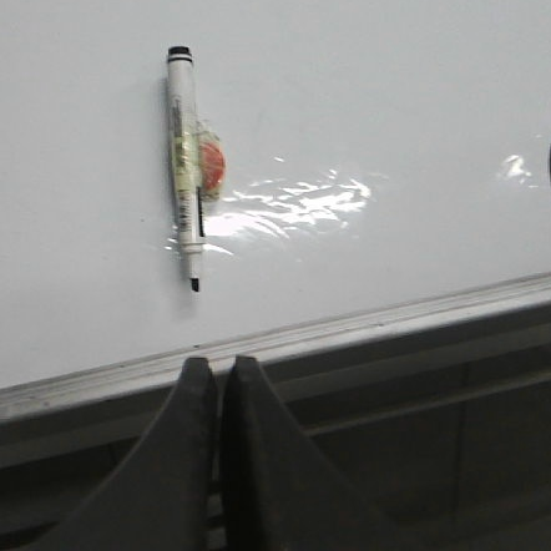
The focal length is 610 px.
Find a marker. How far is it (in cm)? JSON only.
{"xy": [185, 146], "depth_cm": 33.9}
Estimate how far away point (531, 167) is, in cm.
38.7
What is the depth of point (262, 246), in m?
0.37
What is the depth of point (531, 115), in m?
0.39
